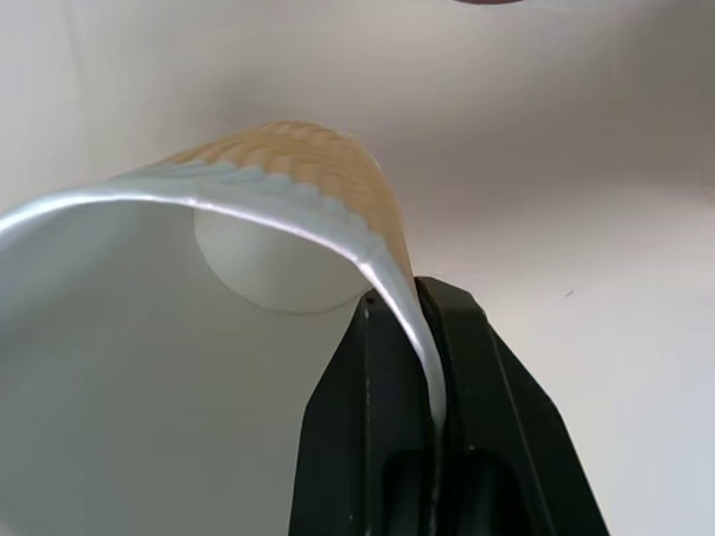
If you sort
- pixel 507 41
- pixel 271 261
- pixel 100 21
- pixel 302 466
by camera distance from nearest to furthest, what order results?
pixel 302 466
pixel 271 261
pixel 507 41
pixel 100 21

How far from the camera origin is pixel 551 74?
21.7 cm

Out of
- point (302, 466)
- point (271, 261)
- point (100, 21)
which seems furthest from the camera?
point (100, 21)

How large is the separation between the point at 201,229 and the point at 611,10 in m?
0.176

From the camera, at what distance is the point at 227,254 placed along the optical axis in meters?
0.161

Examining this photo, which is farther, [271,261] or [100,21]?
[100,21]

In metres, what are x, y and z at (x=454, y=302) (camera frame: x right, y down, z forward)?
(0.013, 0.005, 0.075)

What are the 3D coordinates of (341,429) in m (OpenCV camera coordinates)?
(-0.002, 0.019, 0.062)

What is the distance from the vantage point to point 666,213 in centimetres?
21.3

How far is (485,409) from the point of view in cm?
6.3

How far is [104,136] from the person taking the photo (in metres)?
0.285

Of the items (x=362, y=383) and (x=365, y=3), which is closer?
(x=362, y=383)

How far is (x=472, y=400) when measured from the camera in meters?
0.063

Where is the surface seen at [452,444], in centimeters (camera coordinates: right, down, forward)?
(1.1, 2.1, 6.3)

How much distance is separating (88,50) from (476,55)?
0.201 metres

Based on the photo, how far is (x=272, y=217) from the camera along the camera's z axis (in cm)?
6.3

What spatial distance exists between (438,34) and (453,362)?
0.641 ft

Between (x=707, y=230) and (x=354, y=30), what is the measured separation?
0.166 metres

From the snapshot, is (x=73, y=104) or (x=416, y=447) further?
(x=73, y=104)

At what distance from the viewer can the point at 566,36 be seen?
0.697 ft

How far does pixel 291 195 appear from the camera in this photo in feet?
0.216
